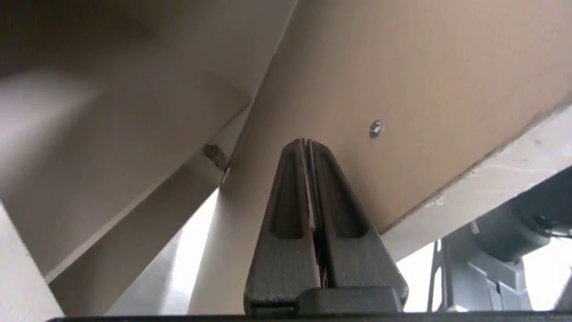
What distance separates the spot at pixel (155, 297) from the camera? No need to be exact. Don't use digits.
Answer: Twenty-three inches
Please give distance of the spot at pixel (175, 308) from the spot at pixel (155, 297). No need to be exact. Don't use digits.
Answer: Two inches
What distance separates the spot at pixel (175, 308) from the camera? No need to be exact. Don't use digits.
Answer: Twenty-four inches
